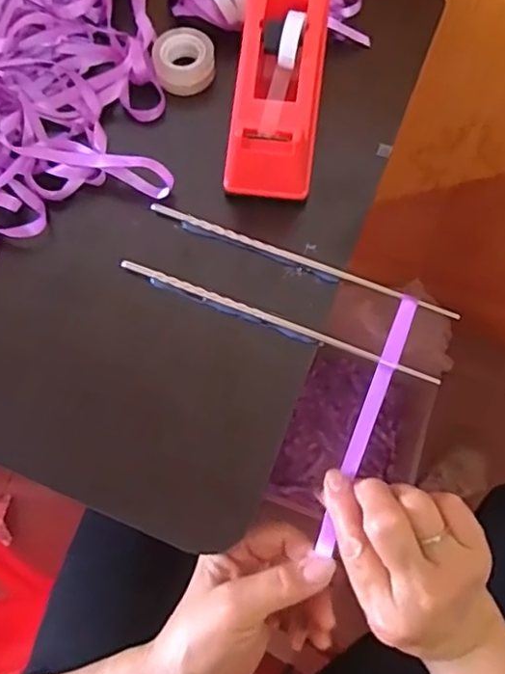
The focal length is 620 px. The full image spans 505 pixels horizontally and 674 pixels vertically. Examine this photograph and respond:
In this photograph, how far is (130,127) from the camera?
1.595 feet

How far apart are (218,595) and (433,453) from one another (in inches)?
37.20

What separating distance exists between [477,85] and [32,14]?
45.2 cm

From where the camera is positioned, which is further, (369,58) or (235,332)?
(369,58)

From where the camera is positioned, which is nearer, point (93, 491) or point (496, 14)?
point (93, 491)

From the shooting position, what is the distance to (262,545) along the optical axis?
0.394 metres

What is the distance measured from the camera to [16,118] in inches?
17.68

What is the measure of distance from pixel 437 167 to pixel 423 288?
34.5 cm

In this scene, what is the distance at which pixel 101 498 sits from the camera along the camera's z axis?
1.322ft

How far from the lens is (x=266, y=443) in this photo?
397mm

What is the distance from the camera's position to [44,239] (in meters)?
0.449

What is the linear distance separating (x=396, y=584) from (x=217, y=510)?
112 millimetres

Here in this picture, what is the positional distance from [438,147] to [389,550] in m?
0.566

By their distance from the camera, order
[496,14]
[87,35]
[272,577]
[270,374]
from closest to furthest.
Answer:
[272,577] < [270,374] < [87,35] < [496,14]

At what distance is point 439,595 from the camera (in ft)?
1.128

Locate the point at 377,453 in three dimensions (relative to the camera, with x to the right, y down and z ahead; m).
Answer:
(0.214, 0.199, 1.101)

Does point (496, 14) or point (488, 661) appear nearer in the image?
point (488, 661)

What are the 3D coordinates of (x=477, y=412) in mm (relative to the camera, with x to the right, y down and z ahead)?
(424, 140, 1208)

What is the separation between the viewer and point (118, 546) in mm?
608

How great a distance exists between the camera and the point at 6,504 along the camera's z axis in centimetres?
113.9

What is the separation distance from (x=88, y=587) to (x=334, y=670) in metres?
0.255

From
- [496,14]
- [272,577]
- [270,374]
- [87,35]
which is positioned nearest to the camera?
[272,577]

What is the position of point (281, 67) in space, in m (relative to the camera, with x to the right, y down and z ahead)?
(0.020, -0.184, 0.416)
